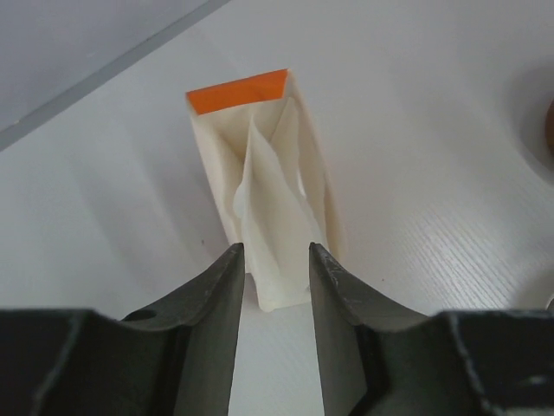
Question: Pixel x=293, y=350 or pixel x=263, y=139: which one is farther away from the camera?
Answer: Pixel x=293, y=350.

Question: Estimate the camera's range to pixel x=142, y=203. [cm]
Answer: Approximately 29.1cm.

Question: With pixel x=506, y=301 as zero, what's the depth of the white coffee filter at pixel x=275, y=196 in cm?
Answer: Approximately -7.6cm.

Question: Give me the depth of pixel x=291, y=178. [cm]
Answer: Approximately 17.8cm.

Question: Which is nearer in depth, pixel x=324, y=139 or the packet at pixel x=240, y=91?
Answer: The packet at pixel x=240, y=91.

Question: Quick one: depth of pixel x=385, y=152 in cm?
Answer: Approximately 28.5cm.

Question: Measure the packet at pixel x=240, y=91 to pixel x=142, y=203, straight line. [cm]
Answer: Approximately 17.2cm.

